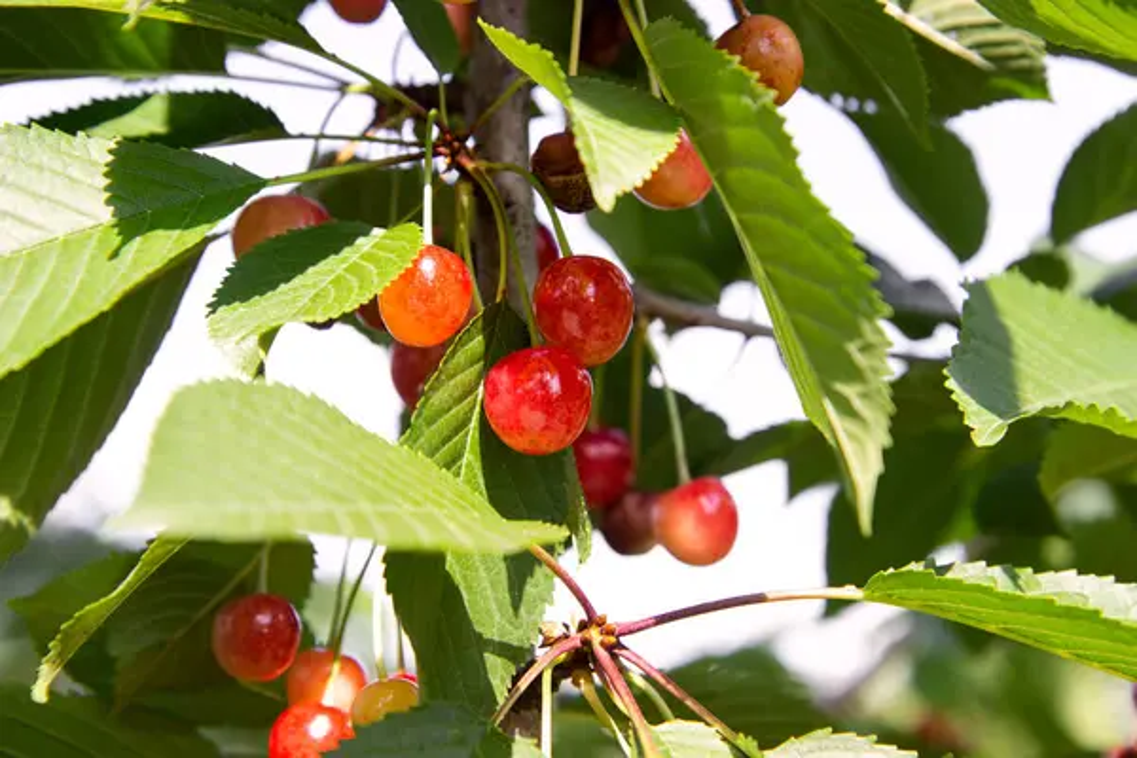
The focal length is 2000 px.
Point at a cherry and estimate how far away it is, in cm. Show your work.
Position in the image: (584, 307)
Opposite edges: (556, 262), (613, 355)
Apparent size = √((613 − 556)² + (355 − 262)²) = 109 px
Physical size ≈ 2.0 cm
Depth = focal length × physical size / apparent size = 2000 × 2.0 / 109 = 36.7 cm
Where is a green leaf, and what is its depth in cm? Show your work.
Position in the image: (791, 252)
Opposite edges: (677, 25), (870, 525)
Apparent size = √((870 − 677)² + (525 − 25)²) = 536 px
Physical size ≈ 8.4 cm
Depth = focal length × physical size / apparent size = 2000 × 8.4 / 536 = 31.3 cm
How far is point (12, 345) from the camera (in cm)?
35.3
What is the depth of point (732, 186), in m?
0.322
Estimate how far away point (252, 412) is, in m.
0.294
